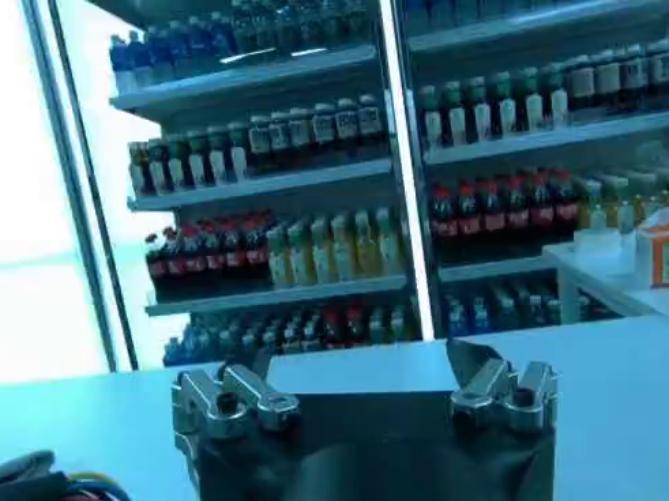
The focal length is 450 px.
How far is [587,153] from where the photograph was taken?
55.27 inches

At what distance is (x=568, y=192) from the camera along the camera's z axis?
1330mm

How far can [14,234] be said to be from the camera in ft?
8.103

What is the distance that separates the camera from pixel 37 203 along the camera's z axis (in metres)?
2.428

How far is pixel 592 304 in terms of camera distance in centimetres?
126.0

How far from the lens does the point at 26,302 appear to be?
2.485 meters

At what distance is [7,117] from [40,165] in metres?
0.302

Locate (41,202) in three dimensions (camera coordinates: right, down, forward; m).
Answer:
(-1.547, -0.255, 2.424)

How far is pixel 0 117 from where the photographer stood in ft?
7.939

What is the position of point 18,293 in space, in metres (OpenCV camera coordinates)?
(-1.723, 0.234, 2.493)

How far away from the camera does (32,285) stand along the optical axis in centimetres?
247.2

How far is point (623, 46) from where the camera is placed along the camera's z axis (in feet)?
4.458

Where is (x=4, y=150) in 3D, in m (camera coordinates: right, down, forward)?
(-1.744, -0.528, 2.435)
